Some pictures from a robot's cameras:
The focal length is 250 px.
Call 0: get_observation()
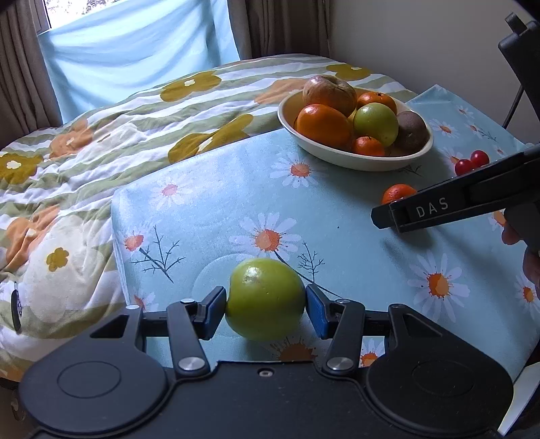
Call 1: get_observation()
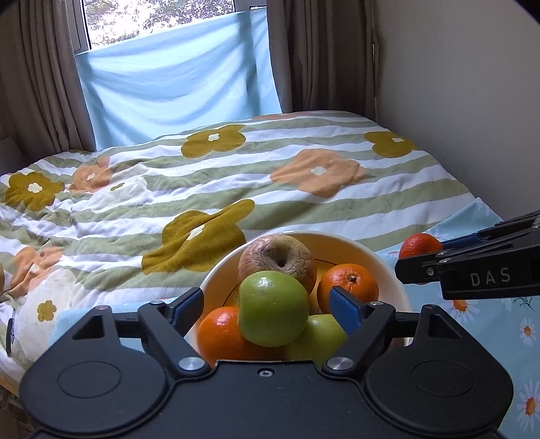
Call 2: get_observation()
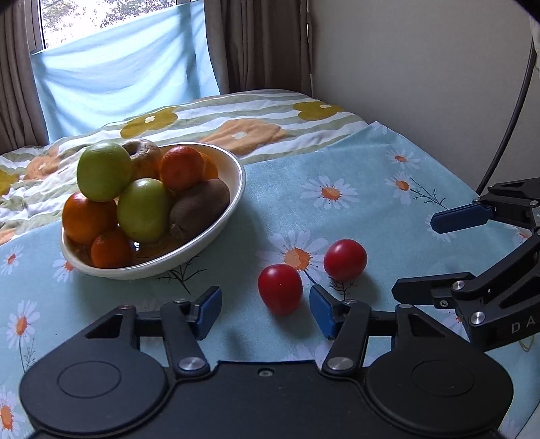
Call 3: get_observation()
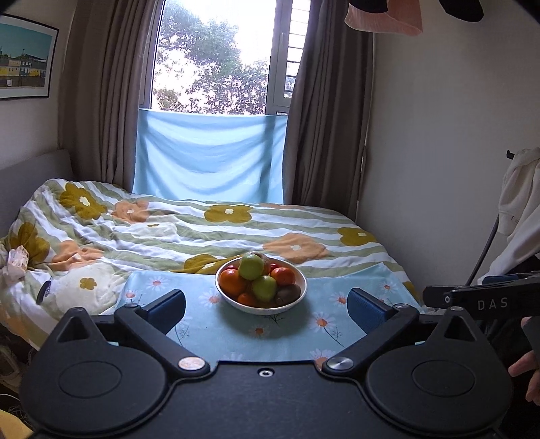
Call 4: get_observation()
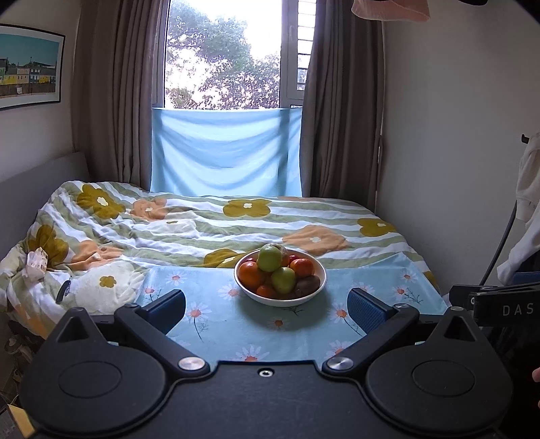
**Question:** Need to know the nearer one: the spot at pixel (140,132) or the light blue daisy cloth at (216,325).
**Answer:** The light blue daisy cloth at (216,325).

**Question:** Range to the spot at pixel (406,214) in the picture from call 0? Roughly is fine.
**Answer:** Roughly 129 millimeters.

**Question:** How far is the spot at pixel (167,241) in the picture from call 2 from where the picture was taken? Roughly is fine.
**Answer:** Roughly 197 millimeters.

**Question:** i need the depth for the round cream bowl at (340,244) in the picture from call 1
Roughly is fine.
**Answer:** Roughly 257 millimeters.

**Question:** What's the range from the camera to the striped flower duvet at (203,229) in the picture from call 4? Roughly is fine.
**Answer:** Roughly 1172 millimeters.

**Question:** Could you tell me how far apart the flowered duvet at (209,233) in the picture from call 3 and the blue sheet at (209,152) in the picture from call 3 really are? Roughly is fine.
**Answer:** Roughly 787 millimeters.

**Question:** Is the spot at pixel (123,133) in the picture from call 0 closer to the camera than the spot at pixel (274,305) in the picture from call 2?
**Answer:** No.

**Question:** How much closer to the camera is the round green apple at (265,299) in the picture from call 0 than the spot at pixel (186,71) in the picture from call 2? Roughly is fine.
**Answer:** 1076 millimeters.

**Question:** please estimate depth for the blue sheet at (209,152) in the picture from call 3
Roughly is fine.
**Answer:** Roughly 1694 millimeters.

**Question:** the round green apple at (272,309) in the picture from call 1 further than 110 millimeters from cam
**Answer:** Yes.

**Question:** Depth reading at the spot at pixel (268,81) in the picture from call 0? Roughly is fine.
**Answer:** Roughly 853 millimeters.

